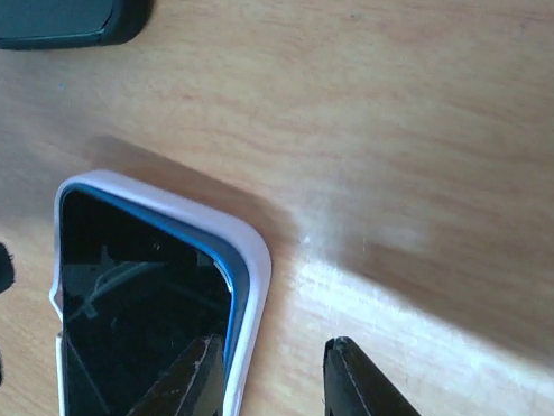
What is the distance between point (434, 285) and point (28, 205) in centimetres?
15.8

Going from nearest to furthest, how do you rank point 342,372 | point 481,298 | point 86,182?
point 342,372 → point 481,298 → point 86,182

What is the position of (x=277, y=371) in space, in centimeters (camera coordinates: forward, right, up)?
(13.6, 0.0, -5.0)

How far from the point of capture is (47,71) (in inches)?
6.06

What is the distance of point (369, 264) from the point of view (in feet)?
0.372

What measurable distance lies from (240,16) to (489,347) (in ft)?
0.336

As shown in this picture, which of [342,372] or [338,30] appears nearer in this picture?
[342,372]

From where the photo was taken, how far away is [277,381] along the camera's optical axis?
137 mm

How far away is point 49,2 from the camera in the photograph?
0.426ft

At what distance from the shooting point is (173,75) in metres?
0.129

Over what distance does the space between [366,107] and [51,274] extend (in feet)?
0.487

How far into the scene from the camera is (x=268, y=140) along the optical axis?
0.119 meters

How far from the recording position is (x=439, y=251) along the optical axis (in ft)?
0.342

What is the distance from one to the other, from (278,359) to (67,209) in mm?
82

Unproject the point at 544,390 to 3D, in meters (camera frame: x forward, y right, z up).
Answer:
(0.100, 0.061, -0.042)

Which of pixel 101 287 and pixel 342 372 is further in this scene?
pixel 101 287

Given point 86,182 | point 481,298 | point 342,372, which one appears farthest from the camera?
point 86,182

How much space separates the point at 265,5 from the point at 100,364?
13.0 cm

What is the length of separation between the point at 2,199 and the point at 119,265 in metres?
0.088

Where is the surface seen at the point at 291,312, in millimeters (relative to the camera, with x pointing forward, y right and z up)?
(129, 4, -30)

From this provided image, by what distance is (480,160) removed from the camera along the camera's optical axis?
0.095 metres

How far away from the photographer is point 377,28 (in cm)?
9.9

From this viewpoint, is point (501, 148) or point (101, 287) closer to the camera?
point (501, 148)
